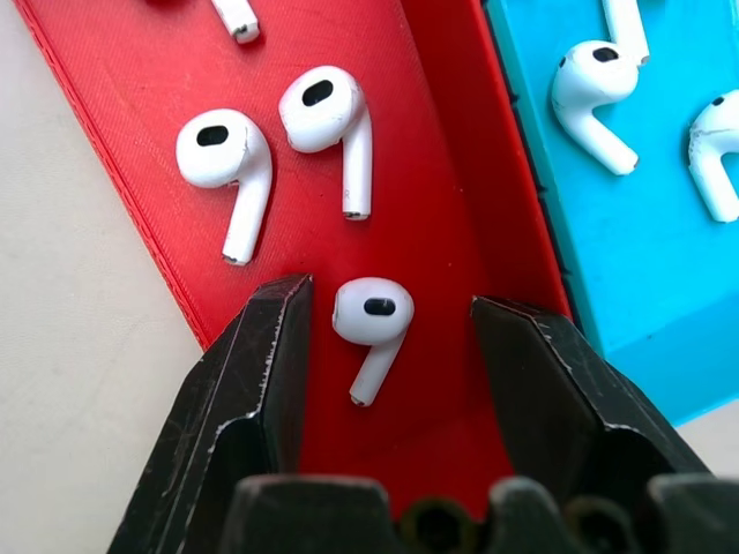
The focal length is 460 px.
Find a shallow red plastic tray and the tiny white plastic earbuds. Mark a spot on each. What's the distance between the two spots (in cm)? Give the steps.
Shallow red plastic tray: pixel (128, 149), depth ≈ 9.4 cm
Tiny white plastic earbuds: pixel (372, 328), depth ≈ 9.9 cm
Difference across the image ≈ 6.3 cm
Depth difference = 9.9 − 9.4 = 0.5 cm
Straight-line distance = √(difference across the image² + depth difference²) = √(6.3² + 0.5²) = 6.3 cm
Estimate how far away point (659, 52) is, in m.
0.107
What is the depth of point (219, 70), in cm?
9.3
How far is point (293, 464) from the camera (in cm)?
7.7
